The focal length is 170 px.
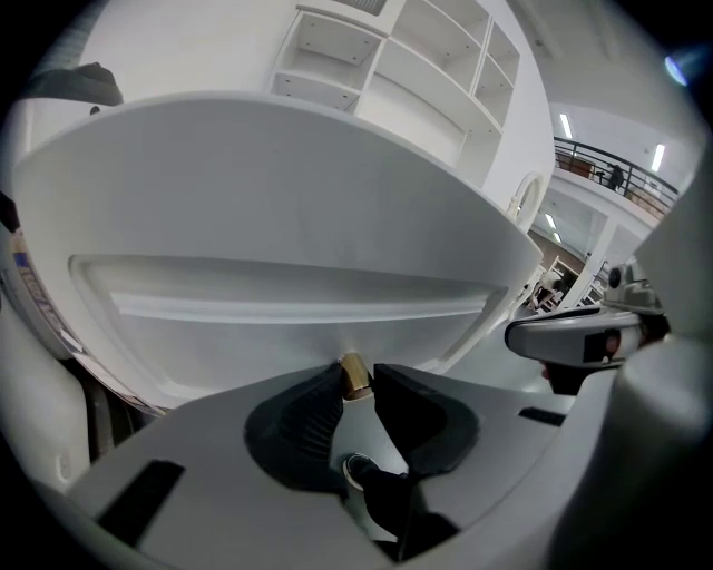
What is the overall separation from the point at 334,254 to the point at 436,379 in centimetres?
7.6

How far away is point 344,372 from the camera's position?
0.322 ft

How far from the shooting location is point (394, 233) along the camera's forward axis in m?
0.070

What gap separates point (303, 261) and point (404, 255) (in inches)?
1.86

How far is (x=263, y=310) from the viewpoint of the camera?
0.075 m

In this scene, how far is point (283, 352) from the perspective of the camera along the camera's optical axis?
92mm

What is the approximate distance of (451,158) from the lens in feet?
2.453

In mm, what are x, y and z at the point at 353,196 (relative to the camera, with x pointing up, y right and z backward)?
(32, -1, -56)

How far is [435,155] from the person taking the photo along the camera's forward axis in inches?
28.32

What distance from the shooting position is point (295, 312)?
0.268 ft

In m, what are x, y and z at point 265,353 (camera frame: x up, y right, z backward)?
(-0.040, -0.053, -0.088)

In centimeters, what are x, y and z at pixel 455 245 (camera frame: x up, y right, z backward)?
(2.2, 5.6, -8.6)

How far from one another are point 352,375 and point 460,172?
1115mm

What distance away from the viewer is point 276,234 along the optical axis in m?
0.055

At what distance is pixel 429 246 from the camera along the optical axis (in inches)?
3.19

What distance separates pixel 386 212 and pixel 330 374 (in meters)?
0.084
